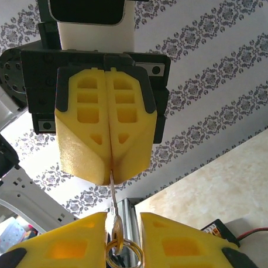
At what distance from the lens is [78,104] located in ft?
0.37

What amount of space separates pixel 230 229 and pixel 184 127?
34.7 centimetres

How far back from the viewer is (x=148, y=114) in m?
0.12

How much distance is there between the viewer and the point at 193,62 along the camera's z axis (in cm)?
68.5

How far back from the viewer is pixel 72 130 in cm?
10.1

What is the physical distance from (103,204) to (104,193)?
4.4 centimetres

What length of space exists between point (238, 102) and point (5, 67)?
682 millimetres

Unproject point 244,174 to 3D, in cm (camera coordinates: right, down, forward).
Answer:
(27.4, 10.1, 58.1)

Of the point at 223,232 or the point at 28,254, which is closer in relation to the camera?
the point at 28,254

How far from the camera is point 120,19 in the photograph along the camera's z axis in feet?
0.46

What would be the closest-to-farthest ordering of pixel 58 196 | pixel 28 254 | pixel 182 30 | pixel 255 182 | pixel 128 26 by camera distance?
pixel 28 254 → pixel 128 26 → pixel 255 182 → pixel 182 30 → pixel 58 196

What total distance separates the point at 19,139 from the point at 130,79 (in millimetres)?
669

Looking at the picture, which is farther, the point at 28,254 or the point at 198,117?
the point at 198,117

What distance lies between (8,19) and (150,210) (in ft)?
2.15

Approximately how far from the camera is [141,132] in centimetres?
10.6

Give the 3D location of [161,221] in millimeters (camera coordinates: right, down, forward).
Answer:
(10, 31, 82)

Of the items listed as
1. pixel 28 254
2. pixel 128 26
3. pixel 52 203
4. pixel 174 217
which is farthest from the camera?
pixel 174 217

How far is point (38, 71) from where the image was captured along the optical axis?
14.5 centimetres

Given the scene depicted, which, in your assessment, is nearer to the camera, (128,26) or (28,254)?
(28,254)

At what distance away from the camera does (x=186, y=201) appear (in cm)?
61.3

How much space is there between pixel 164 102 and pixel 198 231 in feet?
0.39

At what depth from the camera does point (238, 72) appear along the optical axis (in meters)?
0.71

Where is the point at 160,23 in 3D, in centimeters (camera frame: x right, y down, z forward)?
(7.2, -30.7, 64.6)
